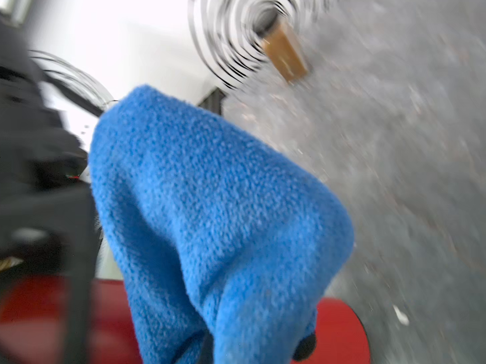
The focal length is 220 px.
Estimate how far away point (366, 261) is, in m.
0.211
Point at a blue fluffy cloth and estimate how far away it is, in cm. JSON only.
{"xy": [229, 233], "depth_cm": 5.8}
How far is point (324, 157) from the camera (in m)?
0.289
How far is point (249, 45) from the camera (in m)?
0.526
